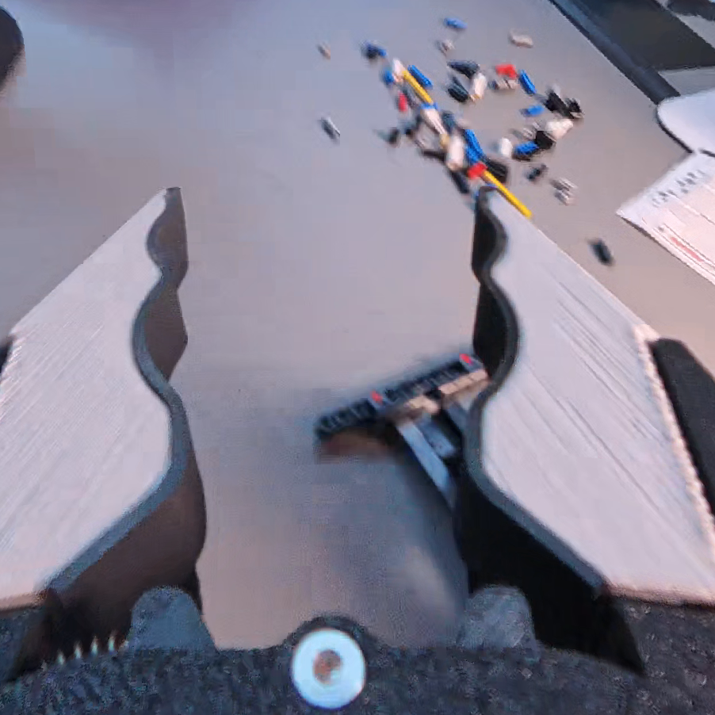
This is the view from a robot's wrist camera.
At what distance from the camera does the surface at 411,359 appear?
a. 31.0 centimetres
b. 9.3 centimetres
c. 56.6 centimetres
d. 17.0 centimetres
a
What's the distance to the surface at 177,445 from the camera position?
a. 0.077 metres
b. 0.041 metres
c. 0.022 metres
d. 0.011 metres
a
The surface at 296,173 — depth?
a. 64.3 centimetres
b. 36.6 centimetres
b
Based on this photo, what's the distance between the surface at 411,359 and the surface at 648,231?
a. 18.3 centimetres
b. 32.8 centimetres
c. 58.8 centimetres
a
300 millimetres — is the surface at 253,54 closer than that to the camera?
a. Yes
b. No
b
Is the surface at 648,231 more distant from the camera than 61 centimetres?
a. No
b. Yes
a
